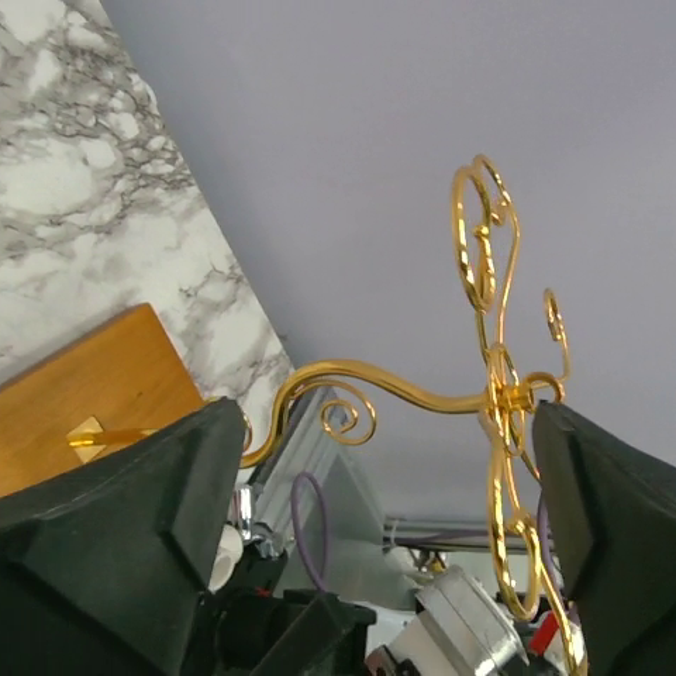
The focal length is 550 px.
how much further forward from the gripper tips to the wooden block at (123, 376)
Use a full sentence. The approach depth from the fingertips to the wooden block at (123, 376) is about 17.4 centimeters.
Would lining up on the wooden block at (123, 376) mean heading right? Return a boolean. false
